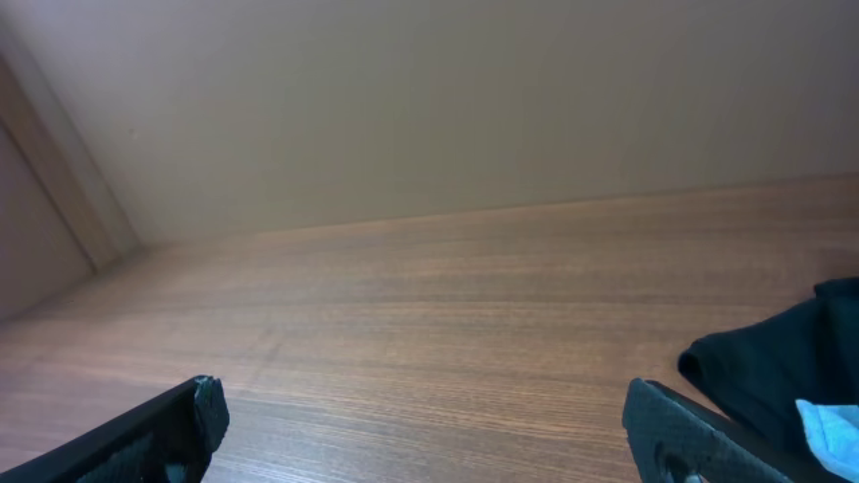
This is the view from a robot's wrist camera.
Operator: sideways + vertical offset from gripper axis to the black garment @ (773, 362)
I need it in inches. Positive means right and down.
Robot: 8.9, 4.7
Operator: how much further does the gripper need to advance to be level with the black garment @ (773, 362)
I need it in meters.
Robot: 0.152
